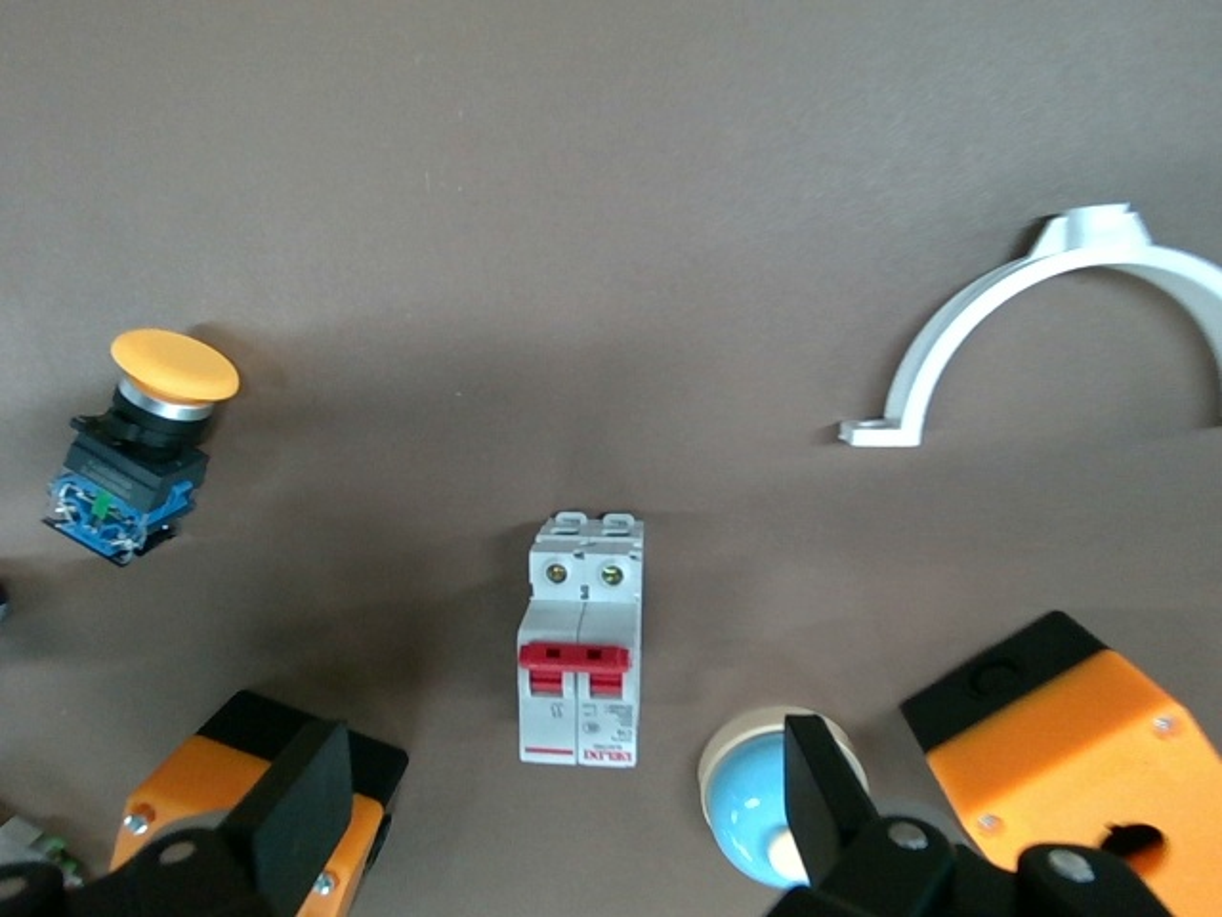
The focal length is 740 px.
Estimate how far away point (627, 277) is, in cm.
25.2
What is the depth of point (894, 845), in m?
0.102
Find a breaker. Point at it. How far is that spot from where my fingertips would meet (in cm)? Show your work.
Where the fingertips would meet: at (566, 730), depth ~ 16.4 cm
Breaker: at (579, 635), depth ~ 21.8 cm
Forward = object depth - fingertip depth = 21.8 - 16.4 = 5.4 cm
Right of the fingertips ~ 0.0 cm
Down from the fingertips ~ -0.9 cm
Straight-line distance = sqrt(forward**2 + right**2 + down**2) = sqrt(5.4**2 + 0.0**2 + (-0.9)**2) = 5.5 cm
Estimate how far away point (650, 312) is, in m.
0.254
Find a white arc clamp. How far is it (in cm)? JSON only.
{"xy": [1089, 237], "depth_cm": 22.8}
